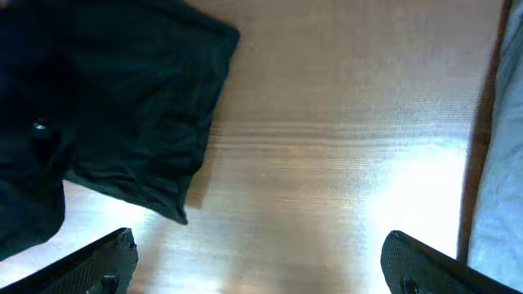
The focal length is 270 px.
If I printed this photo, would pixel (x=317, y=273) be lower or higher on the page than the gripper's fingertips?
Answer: lower
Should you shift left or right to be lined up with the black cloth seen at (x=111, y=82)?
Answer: left
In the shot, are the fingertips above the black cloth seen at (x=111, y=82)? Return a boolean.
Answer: false
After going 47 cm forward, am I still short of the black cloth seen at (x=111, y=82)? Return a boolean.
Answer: false
